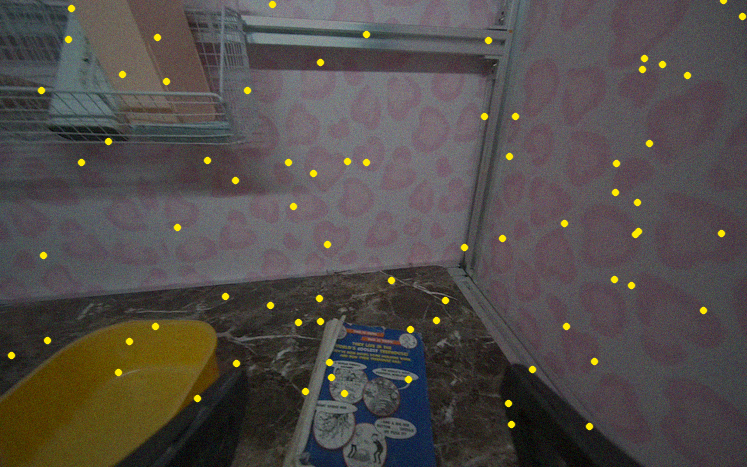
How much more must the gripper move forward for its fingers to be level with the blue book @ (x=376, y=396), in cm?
11.0 centimetres

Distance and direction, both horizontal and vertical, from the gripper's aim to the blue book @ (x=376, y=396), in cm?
right by 0.5 centimetres, down by 17.4 centimetres

